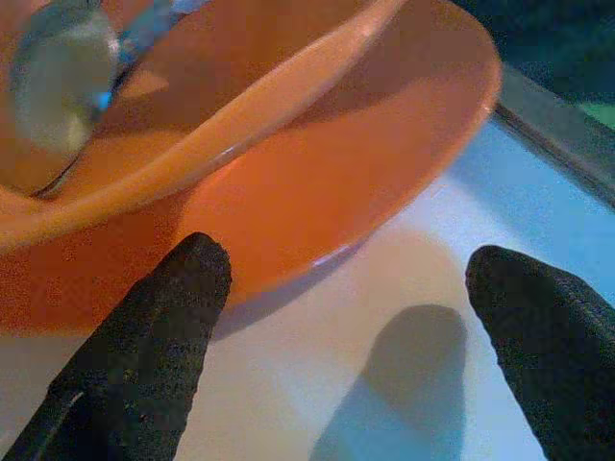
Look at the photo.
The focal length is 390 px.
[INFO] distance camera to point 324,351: 10.4 cm
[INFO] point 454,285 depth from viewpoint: 11.3 cm
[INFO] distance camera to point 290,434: 9.3 cm
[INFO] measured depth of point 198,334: 8.1 cm
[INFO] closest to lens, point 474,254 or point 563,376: point 563,376
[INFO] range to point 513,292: 8.3 cm
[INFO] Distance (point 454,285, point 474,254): 1.8 cm
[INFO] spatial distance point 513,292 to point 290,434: 6.1 cm
